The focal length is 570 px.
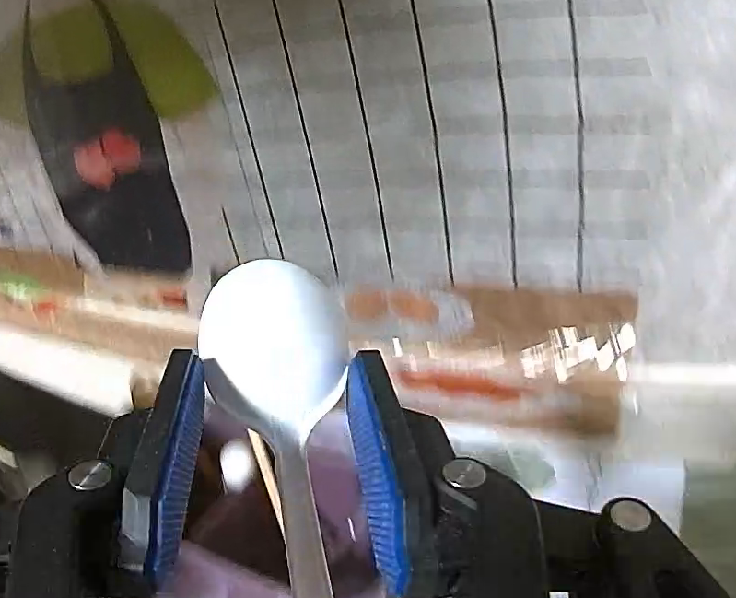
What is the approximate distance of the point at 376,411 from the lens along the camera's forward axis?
102mm

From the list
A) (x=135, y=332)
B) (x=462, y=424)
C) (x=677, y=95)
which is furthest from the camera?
(x=135, y=332)

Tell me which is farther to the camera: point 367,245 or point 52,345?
point 52,345

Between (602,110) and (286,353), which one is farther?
(602,110)

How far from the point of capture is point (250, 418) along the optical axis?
0.401 feet

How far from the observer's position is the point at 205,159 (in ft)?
1.22

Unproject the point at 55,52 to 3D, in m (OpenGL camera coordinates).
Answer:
(-0.239, 0.189, -0.360)

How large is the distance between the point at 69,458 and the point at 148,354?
0.441 feet

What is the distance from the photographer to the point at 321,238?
0.37 meters

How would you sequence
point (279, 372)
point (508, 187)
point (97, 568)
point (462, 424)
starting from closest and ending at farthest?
point (97, 568) < point (279, 372) < point (508, 187) < point (462, 424)

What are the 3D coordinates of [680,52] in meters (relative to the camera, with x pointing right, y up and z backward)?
(0.158, 0.111, -0.228)

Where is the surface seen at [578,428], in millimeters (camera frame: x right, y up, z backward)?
(145, -91, -363)

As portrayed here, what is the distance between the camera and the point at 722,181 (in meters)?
0.26

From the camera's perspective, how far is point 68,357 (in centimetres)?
55.5

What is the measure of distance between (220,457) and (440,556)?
0.790 ft

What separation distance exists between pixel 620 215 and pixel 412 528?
0.857 feet

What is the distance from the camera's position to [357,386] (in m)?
0.11

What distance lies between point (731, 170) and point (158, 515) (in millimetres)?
300

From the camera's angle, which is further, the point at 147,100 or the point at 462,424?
the point at 462,424

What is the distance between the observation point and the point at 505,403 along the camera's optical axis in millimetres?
378

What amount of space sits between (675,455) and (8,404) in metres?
0.59

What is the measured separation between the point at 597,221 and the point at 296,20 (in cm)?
20.3

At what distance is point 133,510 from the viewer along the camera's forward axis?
0.07 meters
